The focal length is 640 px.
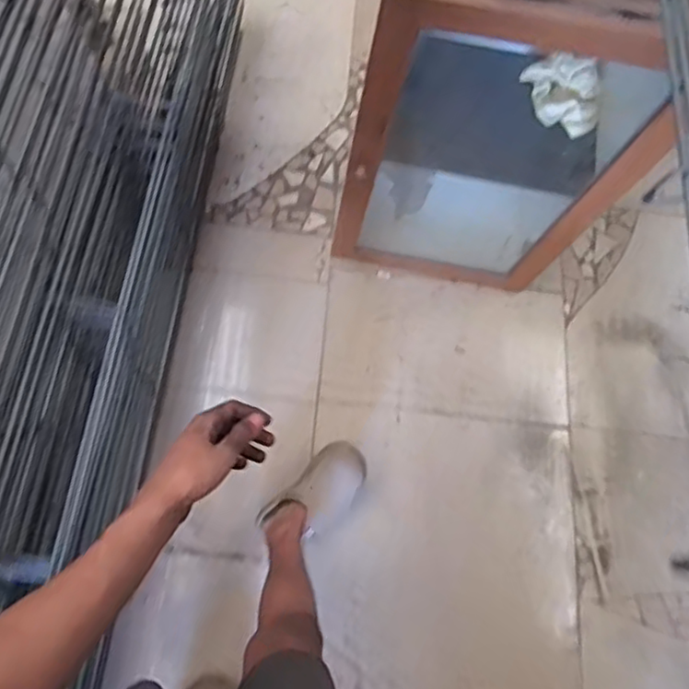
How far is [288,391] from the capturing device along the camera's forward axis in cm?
156.4

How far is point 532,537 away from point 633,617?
0.262 meters

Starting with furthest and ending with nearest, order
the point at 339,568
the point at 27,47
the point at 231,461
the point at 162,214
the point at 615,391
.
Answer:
the point at 615,391 > the point at 339,568 > the point at 162,214 > the point at 27,47 > the point at 231,461

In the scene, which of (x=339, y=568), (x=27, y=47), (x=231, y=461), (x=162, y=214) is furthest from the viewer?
(x=339, y=568)

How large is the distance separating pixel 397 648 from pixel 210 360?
29.79 inches

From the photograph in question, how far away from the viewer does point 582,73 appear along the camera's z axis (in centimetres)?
128.5

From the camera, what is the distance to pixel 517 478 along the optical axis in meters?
1.568

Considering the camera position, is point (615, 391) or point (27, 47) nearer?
point (27, 47)

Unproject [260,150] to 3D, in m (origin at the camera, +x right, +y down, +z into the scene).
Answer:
(-0.237, -0.544, 1.735)

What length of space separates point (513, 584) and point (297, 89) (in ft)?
4.580

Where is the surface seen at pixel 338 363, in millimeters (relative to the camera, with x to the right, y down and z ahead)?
(-18, 39, 1591)

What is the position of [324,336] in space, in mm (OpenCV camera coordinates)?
(-52, -25, 1601)

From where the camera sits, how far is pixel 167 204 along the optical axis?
4.116 feet

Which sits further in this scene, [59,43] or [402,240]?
[402,240]

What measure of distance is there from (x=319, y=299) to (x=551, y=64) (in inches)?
29.51

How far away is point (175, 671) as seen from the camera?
4.756 feet

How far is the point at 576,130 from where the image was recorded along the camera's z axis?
4.207 feet

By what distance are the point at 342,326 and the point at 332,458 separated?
364mm

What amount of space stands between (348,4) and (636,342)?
1.306 meters

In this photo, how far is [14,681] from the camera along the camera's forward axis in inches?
17.05

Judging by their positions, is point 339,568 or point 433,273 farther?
point 433,273

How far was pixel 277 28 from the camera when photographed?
187.3 cm

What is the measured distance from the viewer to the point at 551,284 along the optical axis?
5.572 feet
